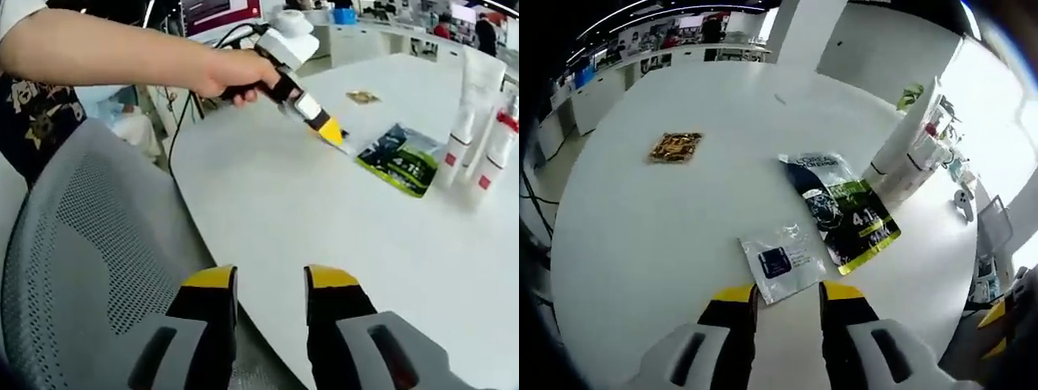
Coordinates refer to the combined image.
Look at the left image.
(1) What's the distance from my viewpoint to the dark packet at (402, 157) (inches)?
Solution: 10.3 inches
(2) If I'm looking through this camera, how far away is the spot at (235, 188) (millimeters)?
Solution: 297 millimeters
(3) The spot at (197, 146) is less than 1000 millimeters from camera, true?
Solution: yes
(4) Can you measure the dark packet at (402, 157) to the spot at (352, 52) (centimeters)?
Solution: 280.2 centimeters
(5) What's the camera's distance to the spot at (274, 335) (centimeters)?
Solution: 15.9 centimeters
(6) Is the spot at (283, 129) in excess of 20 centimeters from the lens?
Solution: yes
